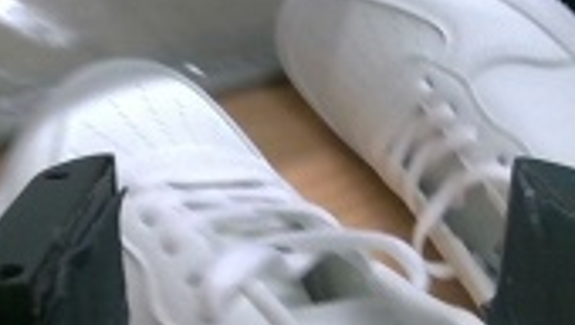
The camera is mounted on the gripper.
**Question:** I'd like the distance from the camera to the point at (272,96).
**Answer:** Looks like 39.3 cm.

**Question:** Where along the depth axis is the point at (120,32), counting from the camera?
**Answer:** The point at (120,32) sits about 38.5 cm away.

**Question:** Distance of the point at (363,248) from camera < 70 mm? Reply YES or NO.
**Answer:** NO

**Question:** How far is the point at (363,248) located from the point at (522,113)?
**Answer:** Looks like 14.2 cm.

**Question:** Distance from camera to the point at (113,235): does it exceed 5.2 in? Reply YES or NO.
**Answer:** NO

